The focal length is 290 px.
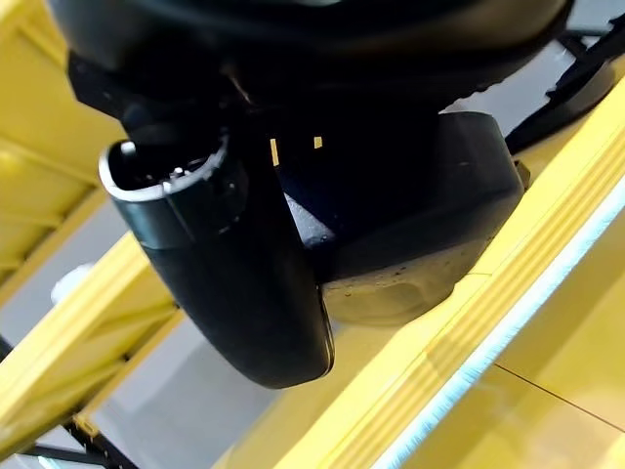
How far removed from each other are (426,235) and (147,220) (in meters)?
0.06

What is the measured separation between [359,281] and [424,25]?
0.05m

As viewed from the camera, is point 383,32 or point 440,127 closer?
point 383,32

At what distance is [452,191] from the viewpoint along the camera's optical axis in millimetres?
63

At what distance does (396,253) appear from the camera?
6.9 cm

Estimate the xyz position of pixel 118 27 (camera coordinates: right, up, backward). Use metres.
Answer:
(-0.027, 0.030, -0.041)

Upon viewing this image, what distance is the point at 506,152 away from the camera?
0.07 meters

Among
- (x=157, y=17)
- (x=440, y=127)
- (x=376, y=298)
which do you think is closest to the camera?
(x=157, y=17)

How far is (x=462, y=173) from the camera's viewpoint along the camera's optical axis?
6.3cm

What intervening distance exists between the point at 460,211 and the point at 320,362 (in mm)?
53

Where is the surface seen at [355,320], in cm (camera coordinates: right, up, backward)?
(1.5, -2.6, -9.9)

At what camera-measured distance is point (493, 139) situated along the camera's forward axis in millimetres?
68

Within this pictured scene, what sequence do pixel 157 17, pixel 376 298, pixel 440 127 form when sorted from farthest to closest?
pixel 376 298 → pixel 440 127 → pixel 157 17

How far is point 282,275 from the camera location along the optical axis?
0.201 feet

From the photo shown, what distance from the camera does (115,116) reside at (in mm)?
49

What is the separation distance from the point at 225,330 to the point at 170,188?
1.30 inches

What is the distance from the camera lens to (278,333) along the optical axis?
0.07 metres

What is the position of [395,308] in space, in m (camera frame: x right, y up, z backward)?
(0.027, -0.021, -0.096)

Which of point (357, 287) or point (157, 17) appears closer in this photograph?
point (157, 17)

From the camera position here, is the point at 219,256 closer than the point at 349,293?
Yes

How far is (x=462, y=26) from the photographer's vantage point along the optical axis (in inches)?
1.66

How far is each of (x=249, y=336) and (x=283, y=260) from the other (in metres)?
0.02
